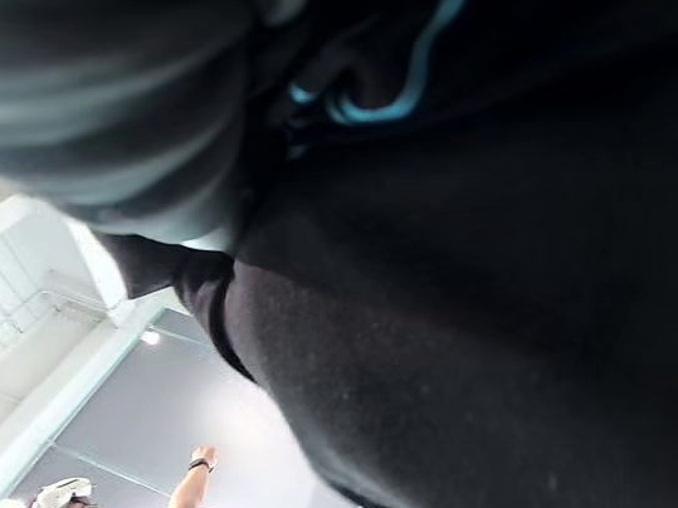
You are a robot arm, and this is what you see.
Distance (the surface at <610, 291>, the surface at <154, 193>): 8 cm
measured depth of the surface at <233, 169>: 8 cm
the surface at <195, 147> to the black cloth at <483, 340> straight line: 6 cm
